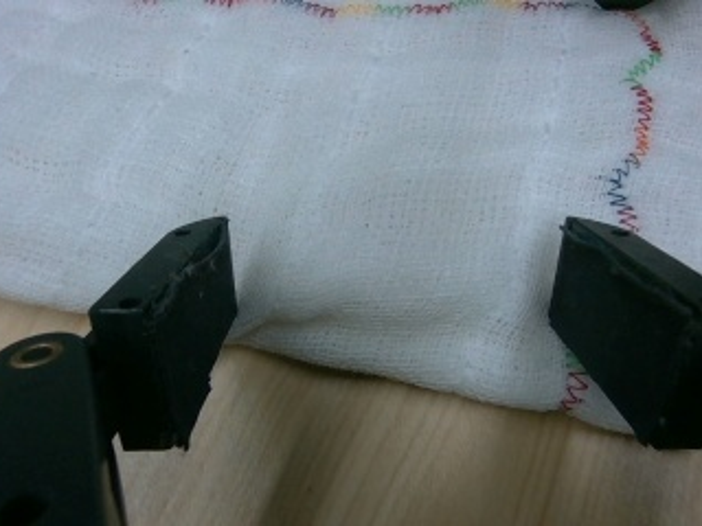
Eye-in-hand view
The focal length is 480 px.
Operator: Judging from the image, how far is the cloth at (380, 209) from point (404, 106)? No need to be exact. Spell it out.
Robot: three centimetres
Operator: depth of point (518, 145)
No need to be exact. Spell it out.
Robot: eleven centimetres
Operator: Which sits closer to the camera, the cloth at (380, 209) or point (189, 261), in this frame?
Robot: point (189, 261)
